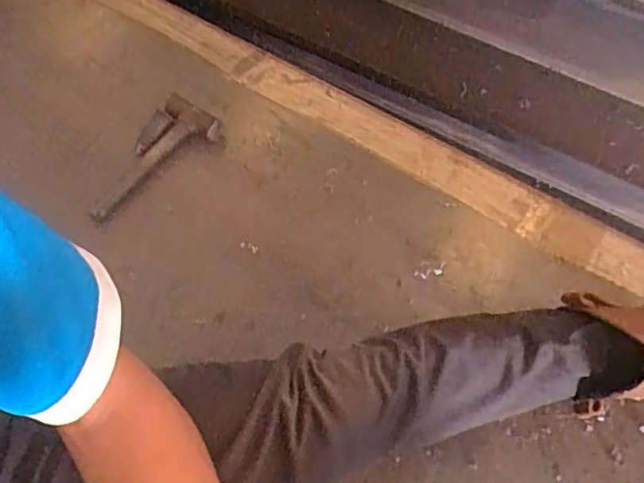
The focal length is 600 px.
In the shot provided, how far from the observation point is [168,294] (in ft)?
2.531

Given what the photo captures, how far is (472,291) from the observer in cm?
77.1

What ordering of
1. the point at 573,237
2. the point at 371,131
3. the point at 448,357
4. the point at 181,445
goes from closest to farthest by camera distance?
the point at 181,445 < the point at 448,357 < the point at 573,237 < the point at 371,131

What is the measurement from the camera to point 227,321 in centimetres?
75.8

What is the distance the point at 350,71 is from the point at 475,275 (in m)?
0.895

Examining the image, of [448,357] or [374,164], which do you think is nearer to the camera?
[448,357]

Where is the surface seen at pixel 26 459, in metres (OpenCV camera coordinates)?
(-0.214, 0.158, 0.438)

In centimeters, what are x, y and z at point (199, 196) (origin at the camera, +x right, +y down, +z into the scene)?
(-16.8, -6.2, 83.0)

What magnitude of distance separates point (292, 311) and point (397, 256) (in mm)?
155

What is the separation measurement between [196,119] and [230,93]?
0.072 metres

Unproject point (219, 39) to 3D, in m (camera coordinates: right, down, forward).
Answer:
(-0.168, -0.330, 0.984)

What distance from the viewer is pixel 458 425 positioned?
0.565 metres

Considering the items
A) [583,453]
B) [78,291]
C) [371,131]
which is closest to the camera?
[78,291]

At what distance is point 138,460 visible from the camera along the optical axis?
408 millimetres

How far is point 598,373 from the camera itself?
56.6 cm

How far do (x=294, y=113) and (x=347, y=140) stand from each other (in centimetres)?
9.1

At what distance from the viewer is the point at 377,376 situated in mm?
519

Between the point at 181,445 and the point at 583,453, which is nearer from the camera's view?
the point at 181,445

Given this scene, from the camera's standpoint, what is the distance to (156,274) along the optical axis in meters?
0.779

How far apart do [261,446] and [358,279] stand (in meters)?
0.323

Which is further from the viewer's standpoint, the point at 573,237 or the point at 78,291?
the point at 573,237

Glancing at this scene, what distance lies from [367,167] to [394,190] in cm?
5.3

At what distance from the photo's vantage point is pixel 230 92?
2.990 ft
